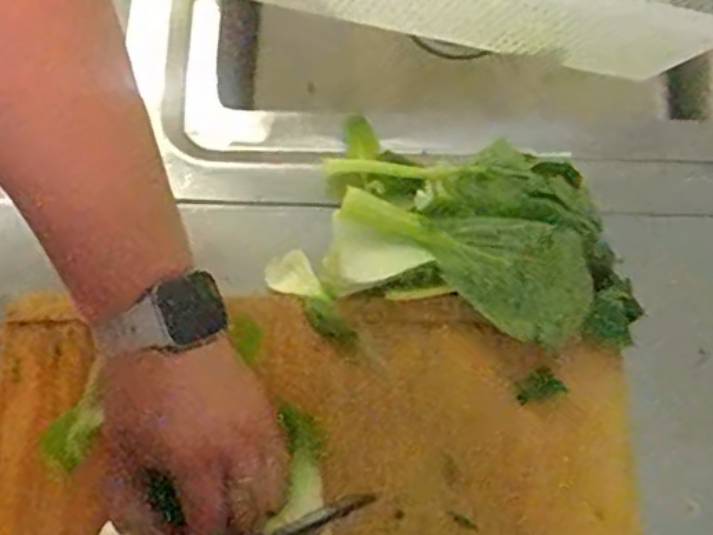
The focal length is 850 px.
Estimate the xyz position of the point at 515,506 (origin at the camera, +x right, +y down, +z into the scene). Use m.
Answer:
(0.096, 0.144, 0.514)

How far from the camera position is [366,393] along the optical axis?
0.54 metres

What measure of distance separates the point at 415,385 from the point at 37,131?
0.874 ft

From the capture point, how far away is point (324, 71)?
2.746 feet

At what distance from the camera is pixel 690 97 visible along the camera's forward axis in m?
0.86

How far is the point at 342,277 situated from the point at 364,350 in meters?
0.05

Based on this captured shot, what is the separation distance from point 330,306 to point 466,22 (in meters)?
0.24

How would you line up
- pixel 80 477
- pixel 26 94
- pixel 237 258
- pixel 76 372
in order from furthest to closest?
1. pixel 237 258
2. pixel 76 372
3. pixel 80 477
4. pixel 26 94

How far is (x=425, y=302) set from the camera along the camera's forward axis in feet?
1.75

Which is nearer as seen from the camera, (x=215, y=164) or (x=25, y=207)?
(x=25, y=207)

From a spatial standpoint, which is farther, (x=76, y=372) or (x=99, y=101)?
(x=76, y=372)

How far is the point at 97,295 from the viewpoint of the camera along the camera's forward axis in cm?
46.2

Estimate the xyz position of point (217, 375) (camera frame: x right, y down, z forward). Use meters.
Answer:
(-0.077, 0.060, 0.467)

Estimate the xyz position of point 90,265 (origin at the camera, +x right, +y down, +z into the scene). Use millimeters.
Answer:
(-143, -1, 457)

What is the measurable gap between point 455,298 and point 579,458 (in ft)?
0.40

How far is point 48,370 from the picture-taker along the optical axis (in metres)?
0.52

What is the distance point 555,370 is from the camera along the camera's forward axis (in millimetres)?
519

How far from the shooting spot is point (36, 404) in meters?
0.52

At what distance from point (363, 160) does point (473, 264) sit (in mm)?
115

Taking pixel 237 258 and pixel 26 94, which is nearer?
pixel 26 94

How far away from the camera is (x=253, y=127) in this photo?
621 millimetres

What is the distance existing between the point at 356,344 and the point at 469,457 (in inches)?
3.89

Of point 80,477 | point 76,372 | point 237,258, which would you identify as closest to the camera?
point 80,477
